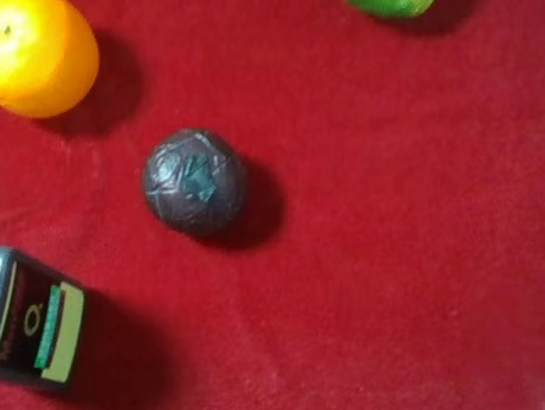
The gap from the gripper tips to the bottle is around thirty-one centimetres.
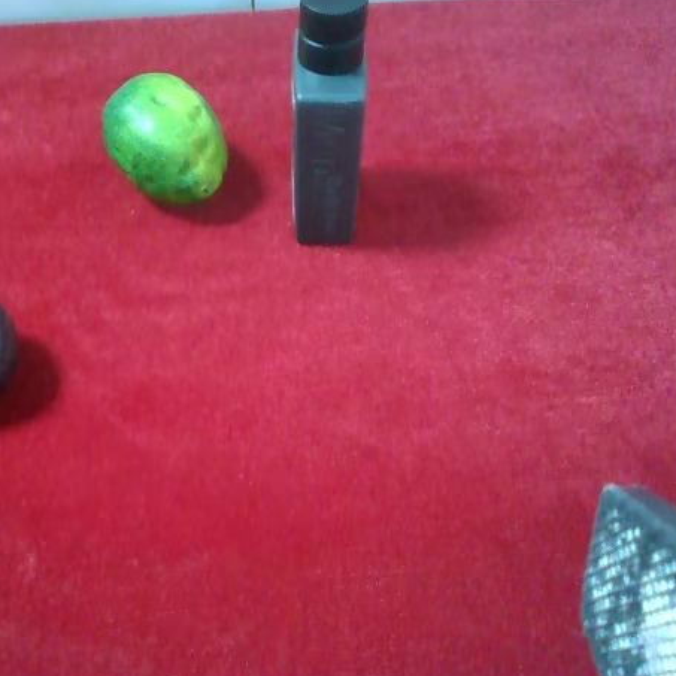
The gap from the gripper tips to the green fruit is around forty centimetres.
